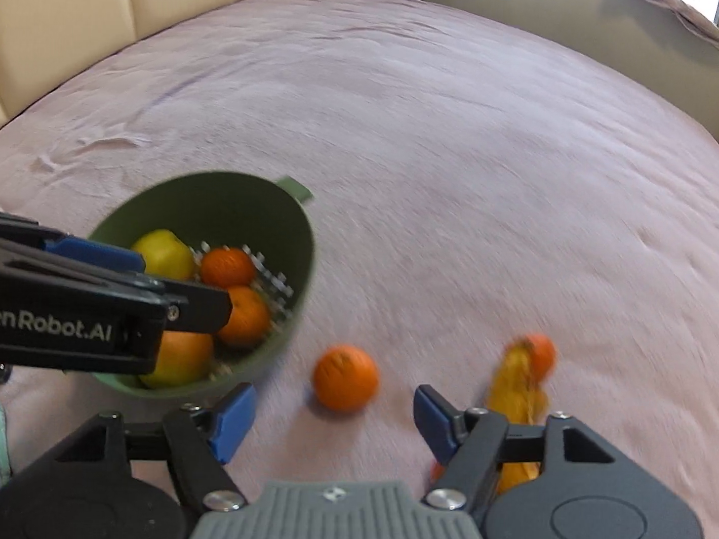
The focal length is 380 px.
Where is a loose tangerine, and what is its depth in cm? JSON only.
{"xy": [345, 377], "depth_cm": 24.9}
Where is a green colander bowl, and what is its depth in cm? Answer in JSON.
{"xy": [301, 243], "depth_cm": 27.6}
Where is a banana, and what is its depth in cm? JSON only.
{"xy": [518, 385], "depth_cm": 23.5}
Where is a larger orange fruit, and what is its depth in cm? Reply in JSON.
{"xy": [185, 356], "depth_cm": 24.2}
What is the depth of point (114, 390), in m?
0.267
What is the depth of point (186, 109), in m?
0.525
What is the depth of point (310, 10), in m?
0.955
